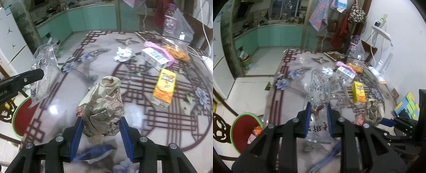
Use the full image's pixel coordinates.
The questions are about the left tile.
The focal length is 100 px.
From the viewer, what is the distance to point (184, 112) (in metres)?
0.255

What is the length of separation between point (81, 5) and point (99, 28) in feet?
2.744

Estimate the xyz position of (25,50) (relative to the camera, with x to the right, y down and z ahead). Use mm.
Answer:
(-1302, -618, 1234)

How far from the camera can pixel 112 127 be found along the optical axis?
12.1 centimetres

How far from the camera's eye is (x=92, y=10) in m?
1.988

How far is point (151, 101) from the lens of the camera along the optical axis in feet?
0.946

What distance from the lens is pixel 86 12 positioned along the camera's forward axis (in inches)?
80.27

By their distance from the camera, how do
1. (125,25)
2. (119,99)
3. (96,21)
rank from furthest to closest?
(96,21), (125,25), (119,99)

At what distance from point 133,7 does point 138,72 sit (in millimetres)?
762

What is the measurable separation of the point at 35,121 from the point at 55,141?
30.4cm

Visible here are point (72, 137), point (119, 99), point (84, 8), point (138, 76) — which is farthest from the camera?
point (84, 8)

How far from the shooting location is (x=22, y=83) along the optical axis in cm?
9.7

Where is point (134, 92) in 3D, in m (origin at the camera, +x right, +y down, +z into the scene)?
(0.089, 0.017, 0.320)

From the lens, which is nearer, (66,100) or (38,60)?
(38,60)

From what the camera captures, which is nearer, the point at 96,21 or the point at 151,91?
the point at 151,91

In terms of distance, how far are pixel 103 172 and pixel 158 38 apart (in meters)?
0.624

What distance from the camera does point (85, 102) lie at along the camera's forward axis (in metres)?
0.122

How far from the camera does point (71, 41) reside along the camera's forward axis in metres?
2.223

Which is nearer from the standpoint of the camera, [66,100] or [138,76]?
[66,100]

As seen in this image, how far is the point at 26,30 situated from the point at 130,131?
194.7cm

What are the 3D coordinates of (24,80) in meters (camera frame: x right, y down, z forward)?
(-0.104, -0.010, 0.102)

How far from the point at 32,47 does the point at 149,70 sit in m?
1.933

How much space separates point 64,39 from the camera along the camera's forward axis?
2272 millimetres
